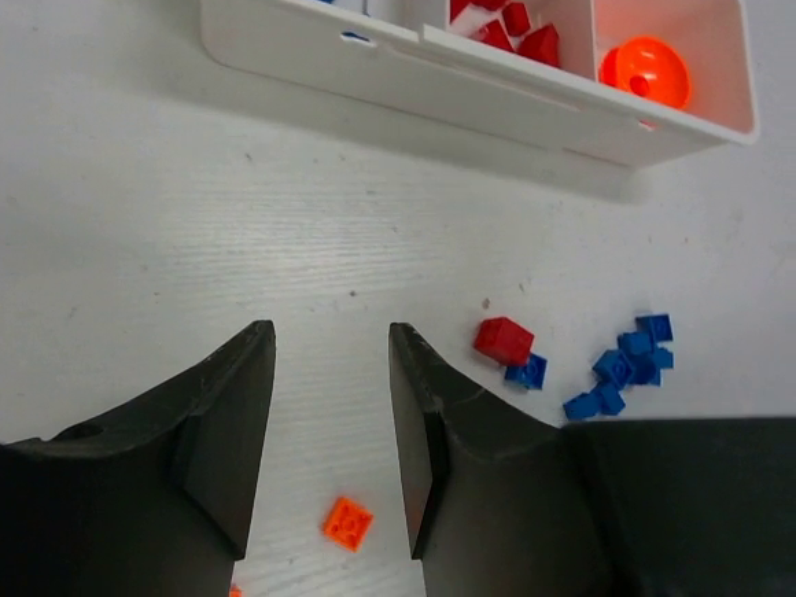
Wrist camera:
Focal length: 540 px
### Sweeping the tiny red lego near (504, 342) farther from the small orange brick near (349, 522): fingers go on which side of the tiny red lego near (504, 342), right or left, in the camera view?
left

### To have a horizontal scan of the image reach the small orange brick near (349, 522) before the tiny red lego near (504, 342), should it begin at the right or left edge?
left

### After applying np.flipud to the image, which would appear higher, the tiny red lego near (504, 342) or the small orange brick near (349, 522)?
the small orange brick

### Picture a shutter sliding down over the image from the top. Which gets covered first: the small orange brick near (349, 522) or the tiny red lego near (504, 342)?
the tiny red lego

